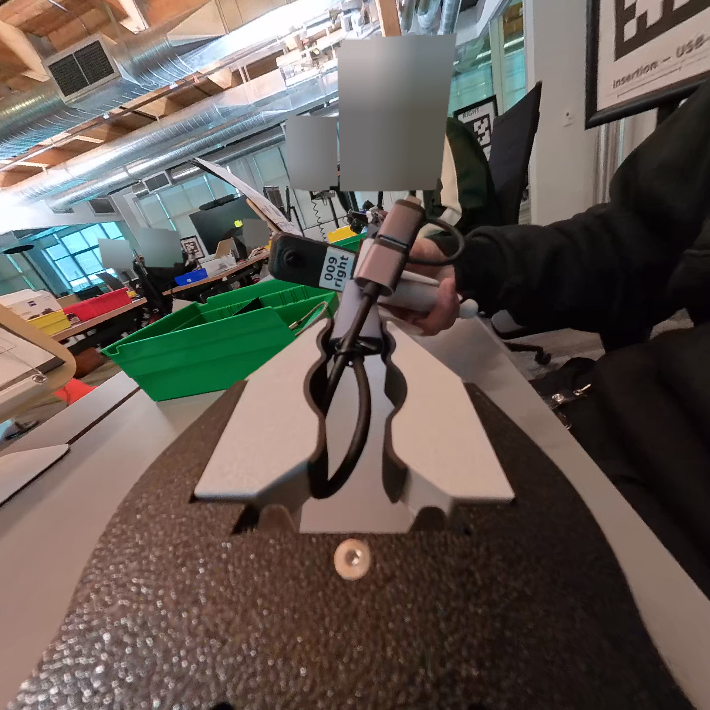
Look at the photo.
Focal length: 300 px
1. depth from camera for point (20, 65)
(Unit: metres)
2.976 metres
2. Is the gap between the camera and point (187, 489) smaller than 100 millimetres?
yes
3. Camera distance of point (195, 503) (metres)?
0.062 metres
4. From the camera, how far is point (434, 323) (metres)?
0.258 metres
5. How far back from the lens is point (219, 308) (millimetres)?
586 millimetres
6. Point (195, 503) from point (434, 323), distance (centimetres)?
22.9 centimetres
